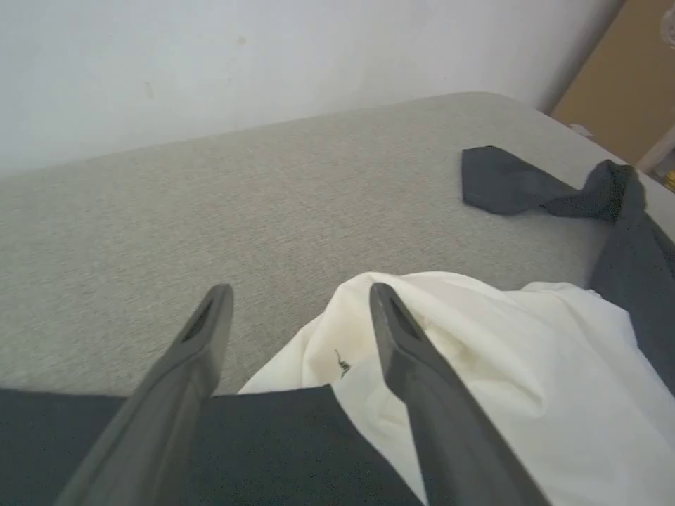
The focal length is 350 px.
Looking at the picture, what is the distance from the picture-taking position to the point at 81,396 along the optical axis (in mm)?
165

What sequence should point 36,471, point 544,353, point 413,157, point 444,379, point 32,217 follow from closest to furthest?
point 444,379 < point 36,471 < point 544,353 < point 32,217 < point 413,157

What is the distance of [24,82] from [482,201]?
0.491m

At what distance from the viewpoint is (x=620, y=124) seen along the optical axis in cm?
85.5

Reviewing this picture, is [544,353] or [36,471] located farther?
[544,353]

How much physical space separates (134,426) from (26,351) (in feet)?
0.576

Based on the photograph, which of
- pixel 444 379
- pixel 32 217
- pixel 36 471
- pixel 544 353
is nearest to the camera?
pixel 444 379

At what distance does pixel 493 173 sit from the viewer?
375 millimetres

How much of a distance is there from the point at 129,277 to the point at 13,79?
308 mm

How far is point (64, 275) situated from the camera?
0.694ft

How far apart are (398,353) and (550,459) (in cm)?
14.8

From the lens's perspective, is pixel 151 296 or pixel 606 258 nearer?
pixel 151 296

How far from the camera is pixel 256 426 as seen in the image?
0.167 meters

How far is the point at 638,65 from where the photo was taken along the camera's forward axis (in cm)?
77.8

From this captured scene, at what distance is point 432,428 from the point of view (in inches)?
2.63

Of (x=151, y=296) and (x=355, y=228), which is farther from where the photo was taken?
(x=355, y=228)

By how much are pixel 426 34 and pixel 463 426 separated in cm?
65.9

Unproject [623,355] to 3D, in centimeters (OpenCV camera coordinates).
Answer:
(17.7, 6.4, 22.4)

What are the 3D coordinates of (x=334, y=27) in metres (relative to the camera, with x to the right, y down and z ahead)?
(-0.006, -0.319, 0.479)

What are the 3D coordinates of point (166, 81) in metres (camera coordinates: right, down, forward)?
(-0.215, -0.216, 0.412)

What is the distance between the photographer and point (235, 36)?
41.8 cm

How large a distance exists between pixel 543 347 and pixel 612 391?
50 millimetres

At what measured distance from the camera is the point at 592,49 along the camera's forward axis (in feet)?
2.818
